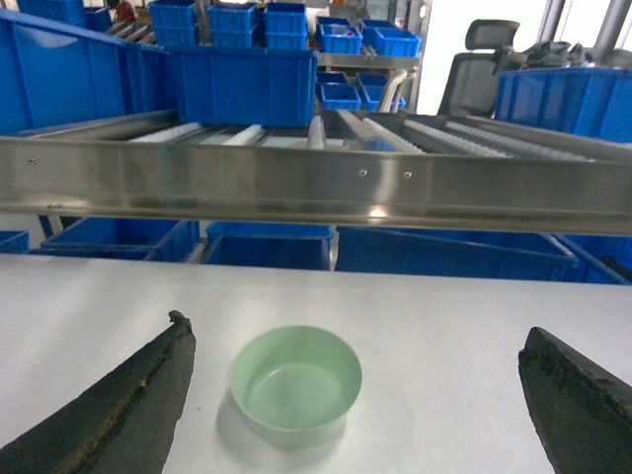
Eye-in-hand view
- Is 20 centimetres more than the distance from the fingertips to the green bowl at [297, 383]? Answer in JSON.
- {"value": false}
